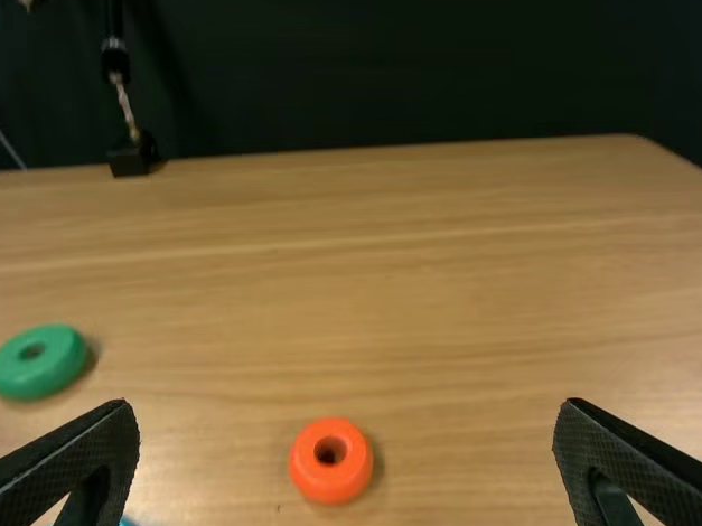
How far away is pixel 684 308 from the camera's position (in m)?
0.333

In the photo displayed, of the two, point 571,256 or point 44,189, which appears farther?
point 44,189

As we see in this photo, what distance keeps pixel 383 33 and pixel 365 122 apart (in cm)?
12.7

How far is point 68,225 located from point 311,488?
1.343 feet

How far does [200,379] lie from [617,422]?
0.262m

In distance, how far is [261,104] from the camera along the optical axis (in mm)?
660

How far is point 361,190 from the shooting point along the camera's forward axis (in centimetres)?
50.3

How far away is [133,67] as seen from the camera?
2.059ft

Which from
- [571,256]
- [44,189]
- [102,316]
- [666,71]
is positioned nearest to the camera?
[102,316]

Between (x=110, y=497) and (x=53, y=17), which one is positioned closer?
(x=110, y=497)

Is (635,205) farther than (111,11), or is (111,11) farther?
(111,11)

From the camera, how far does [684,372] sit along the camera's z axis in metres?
0.284

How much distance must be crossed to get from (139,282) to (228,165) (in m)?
0.249

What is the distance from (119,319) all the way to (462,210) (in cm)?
33.9

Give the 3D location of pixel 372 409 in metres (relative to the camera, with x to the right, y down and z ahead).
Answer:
(0.013, 0.090, 0.267)

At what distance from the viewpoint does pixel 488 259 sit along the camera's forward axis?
1.280 ft

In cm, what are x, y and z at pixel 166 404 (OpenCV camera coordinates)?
(-11.8, 9.0, 27.3)

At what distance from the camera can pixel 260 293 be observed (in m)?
0.360

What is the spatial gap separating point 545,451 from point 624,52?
622mm

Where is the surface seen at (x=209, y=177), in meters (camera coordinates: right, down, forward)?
(-0.179, -0.109, 0.547)

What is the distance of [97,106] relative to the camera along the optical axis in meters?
0.633

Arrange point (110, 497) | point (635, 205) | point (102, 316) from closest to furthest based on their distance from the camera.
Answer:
1. point (110, 497)
2. point (102, 316)
3. point (635, 205)

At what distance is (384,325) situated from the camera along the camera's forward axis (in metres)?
0.326
